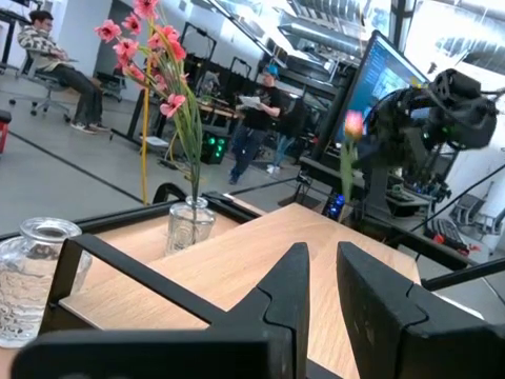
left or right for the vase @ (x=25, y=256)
Left!
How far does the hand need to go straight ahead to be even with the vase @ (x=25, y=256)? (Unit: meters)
About 0.141 m.
